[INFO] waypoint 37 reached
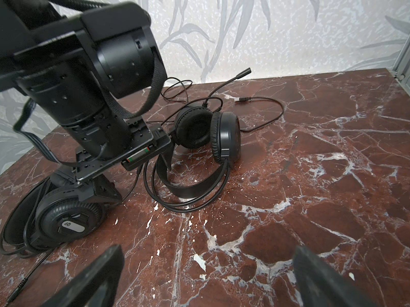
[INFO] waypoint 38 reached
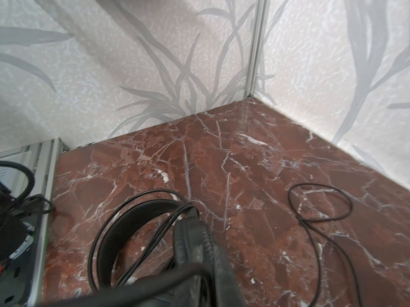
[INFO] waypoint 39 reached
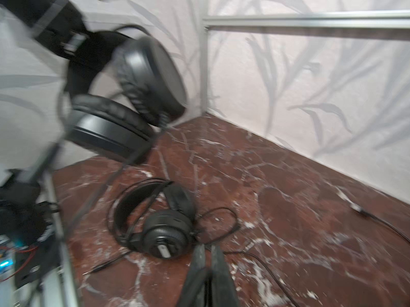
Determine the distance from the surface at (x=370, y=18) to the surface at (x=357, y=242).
0.490 meters
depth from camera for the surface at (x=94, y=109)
0.176 meters
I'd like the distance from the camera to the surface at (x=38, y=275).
0.327 meters
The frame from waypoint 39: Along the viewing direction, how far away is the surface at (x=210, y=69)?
0.879 meters
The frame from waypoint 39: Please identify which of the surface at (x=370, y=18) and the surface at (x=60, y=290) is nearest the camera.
the surface at (x=60, y=290)
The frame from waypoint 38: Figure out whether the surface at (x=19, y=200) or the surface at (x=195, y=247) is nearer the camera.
the surface at (x=195, y=247)
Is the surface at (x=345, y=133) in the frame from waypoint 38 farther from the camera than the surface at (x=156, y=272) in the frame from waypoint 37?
yes
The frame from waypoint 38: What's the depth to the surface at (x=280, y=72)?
0.633 meters
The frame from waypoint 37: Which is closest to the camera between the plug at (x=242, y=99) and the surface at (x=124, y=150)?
the surface at (x=124, y=150)
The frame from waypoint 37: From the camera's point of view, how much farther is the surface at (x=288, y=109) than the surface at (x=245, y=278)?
0.219 meters
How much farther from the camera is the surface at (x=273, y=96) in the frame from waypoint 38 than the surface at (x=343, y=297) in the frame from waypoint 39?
0.388 meters
